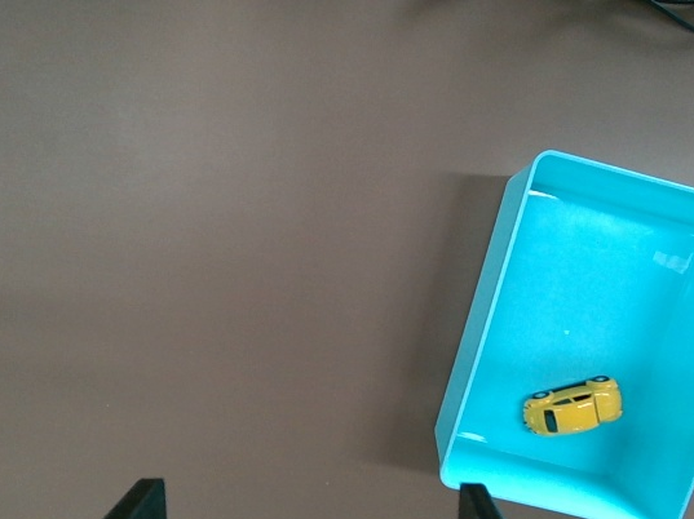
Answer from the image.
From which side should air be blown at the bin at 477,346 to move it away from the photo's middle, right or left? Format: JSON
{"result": "left"}
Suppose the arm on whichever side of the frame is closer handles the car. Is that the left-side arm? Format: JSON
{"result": "no"}
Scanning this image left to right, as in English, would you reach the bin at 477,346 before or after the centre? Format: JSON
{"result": "after"}
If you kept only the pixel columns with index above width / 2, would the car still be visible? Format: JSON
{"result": "yes"}
